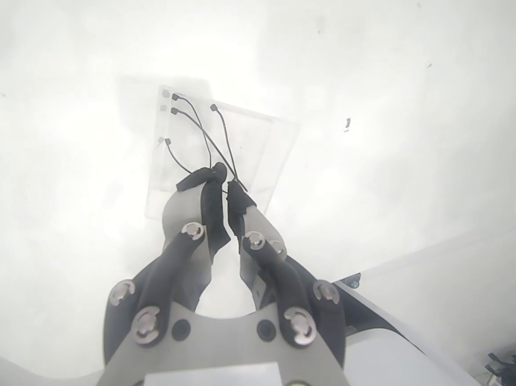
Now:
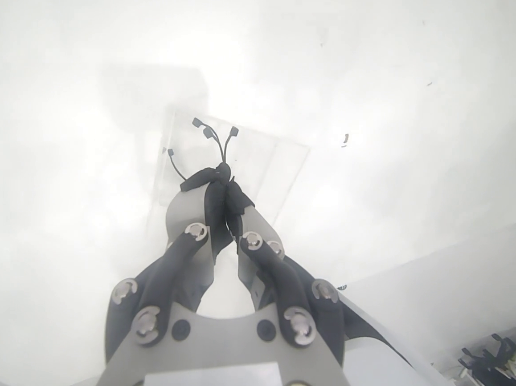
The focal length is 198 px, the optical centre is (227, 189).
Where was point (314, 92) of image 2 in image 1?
[308, 77]
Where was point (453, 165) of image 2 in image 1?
[459, 148]
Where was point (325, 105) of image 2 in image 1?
[320, 90]
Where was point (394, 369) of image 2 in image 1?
[406, 362]
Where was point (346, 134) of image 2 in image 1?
[348, 118]
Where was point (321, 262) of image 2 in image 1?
[325, 253]
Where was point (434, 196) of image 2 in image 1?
[441, 182]
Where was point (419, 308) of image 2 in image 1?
[438, 308]
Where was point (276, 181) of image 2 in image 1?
[275, 169]
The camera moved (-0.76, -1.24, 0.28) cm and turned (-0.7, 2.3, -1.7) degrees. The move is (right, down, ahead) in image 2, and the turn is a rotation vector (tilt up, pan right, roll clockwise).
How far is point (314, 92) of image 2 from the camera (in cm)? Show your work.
Same point in image 1: (308, 77)
Lens distortion: small
Without the rotation = (308, 77) rotated by (0.7, -2.3, 1.7) degrees = (303, 78)
Shift in y = 78 - 92 = -14 px
Pixels from centre = 78 - 189 = -111 px
Depth = (focal length * move down - pixels from centre * move ahead) / shift = (198 * (-1.24) - (-111) * 0.28) / (-14) = (-245.52 - (-31.08)) / (-14) = -214.44 / (-14) = 15.3 cm
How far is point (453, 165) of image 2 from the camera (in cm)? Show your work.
Same point in image 1: (459, 148)
Lens distortion: small
Without the rotation = (459, 148) rotated by (0.7, -2.3, 1.7) degrees = (443, 154)
Shift in y = 154 - 165 = -11 px
Pixels from centre = 154 - 189 = -35 px
Depth = (focal length * move down - pixels from centre * move ahead) / shift = (198 * (-1.24) - (-35) * 0.28) / (-11) = (-245.52 - (-9.8)) / (-11) = -235.72 / (-11) = 21.4 cm
